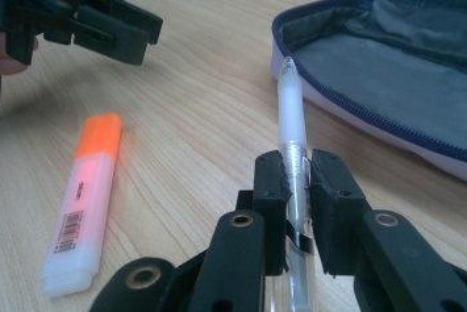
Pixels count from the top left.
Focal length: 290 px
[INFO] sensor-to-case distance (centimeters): 22
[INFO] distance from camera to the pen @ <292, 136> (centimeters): 10
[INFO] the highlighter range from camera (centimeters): 14
